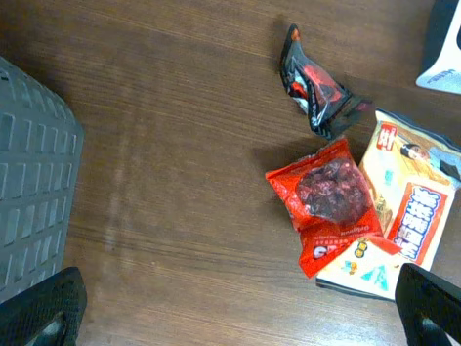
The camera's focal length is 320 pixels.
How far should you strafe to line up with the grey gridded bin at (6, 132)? Left by 16.7 cm
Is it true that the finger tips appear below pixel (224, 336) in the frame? No
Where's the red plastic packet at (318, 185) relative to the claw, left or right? Right
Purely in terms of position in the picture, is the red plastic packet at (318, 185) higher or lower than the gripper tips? Higher
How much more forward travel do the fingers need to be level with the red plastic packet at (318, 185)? 24.1 cm
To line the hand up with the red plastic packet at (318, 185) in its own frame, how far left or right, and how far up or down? Right by 8.5 cm; down by 9.9 cm
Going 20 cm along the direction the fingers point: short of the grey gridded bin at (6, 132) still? No
